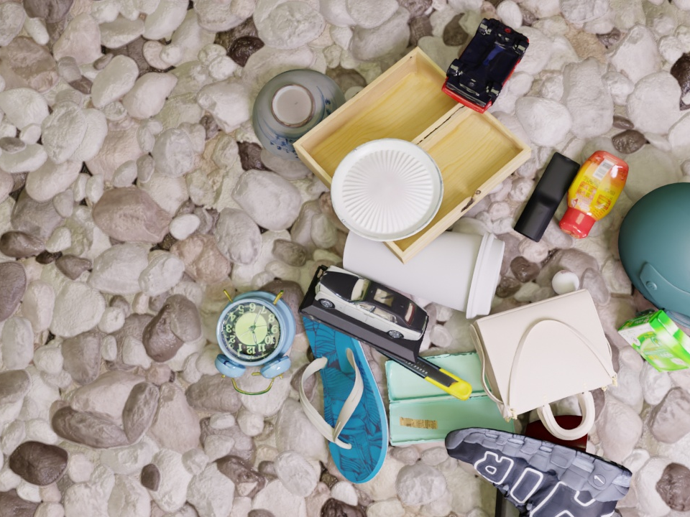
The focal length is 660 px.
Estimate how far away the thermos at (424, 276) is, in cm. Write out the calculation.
Edges: (342, 267), (500, 272)
Actual size across the line of sight ≈ 23.4 cm
Size in pixels = sqrt((500 - 342)^2 + (272 - 267)^2) = 158 px
Depth = focal length * actual size / size in pixels = 660 * 23.4 / 158 = 97.7 cm
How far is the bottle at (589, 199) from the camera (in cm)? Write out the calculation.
Edges: (614, 155), (570, 234)
Actual size across the line of sight ≈ 13.9 cm
Size in pixels = sqrt((614 - 570)^2 + (234 - 155)^2) = 90 px
Depth = focal length * actual size / size in pixels = 660 * 13.9 / 90 = 101.9 cm
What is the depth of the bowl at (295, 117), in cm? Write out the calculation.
Edges: (325, 74), (263, 147)
Actual size across the line of sight ≈ 14.8 cm
Size in pixels = sqrt((325 - 263)^2 + (147 - 74)^2) = 96 px
Depth = focal length * actual size / size in pixels = 660 * 14.8 / 96 = 101.8 cm
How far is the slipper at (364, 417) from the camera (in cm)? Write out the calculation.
Edges: (321, 323), (360, 484)
Actual size across the line of sight ≈ 24.6 cm
Size in pixels = sqrt((360 - 321)^2 + (484 - 323)^2) = 166 px
Depth = focal length * actual size / size in pixels = 660 * 24.6 / 166 = 97.8 cm
